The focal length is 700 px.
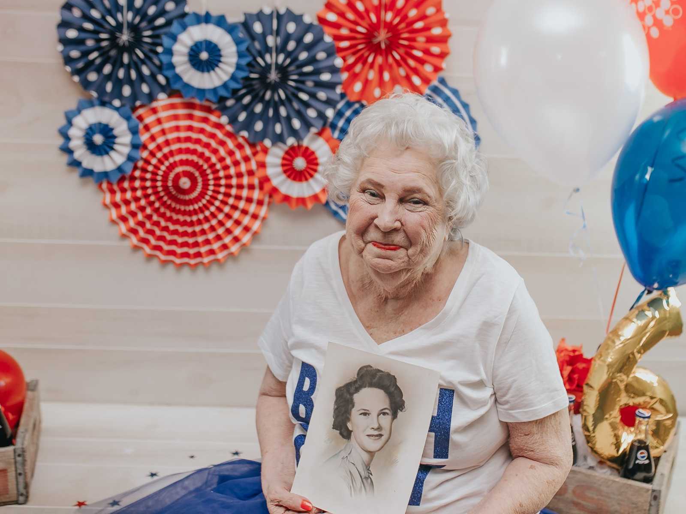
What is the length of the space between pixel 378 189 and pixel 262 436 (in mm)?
589

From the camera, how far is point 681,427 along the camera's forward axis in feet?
7.20

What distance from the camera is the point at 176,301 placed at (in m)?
2.32

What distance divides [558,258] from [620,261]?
0.22 metres

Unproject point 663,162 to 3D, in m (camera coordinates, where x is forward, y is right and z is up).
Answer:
(1.53, 0.70, 0.21)

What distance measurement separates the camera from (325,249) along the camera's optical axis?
144 cm

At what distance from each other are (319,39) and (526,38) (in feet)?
2.35

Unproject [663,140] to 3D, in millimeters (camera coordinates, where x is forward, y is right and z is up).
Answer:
(1533, 705, 256)

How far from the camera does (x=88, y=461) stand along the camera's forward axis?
204cm

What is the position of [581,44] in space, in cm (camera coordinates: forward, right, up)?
(155, 53, 47)

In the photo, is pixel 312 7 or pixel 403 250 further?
pixel 312 7

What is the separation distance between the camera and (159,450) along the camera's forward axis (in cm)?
212

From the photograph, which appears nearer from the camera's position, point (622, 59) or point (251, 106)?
point (622, 59)

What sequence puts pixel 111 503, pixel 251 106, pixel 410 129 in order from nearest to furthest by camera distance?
pixel 410 129 → pixel 111 503 → pixel 251 106

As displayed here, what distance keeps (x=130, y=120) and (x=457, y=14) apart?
1061mm

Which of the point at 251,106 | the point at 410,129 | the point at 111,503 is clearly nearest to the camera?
the point at 410,129

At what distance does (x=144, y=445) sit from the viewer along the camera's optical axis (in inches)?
84.2

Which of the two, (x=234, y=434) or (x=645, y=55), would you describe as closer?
(x=645, y=55)

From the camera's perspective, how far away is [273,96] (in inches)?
84.0

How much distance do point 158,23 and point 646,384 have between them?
5.55 feet

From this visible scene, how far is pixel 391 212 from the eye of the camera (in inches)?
47.6

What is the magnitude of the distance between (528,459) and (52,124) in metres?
1.75

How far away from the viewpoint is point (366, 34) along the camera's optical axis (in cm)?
211
